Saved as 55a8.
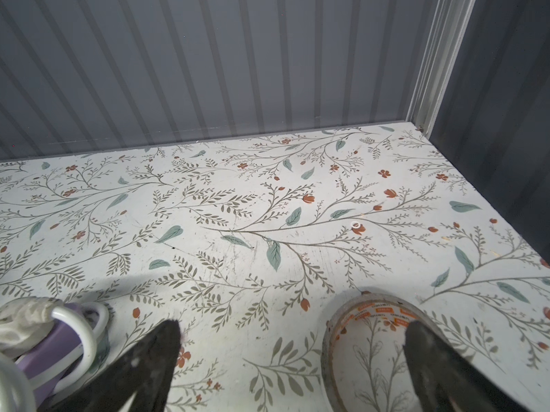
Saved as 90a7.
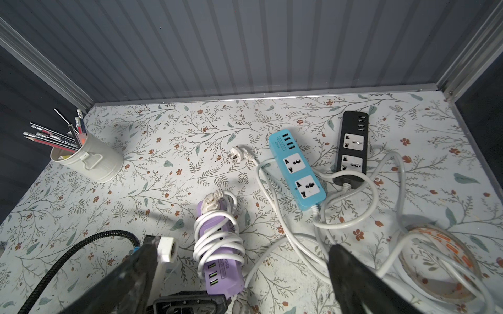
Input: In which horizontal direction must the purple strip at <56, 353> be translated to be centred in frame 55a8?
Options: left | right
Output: right
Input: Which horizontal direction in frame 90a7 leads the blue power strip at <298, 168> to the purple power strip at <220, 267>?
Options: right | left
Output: left
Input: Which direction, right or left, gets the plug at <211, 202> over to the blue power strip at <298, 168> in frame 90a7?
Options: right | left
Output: right
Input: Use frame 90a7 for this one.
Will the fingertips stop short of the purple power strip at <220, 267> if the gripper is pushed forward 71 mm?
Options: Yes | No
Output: Yes
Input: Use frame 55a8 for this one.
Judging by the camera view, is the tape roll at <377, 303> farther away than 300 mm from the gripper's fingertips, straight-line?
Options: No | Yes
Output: No
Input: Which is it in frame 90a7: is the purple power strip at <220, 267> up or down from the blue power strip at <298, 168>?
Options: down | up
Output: down
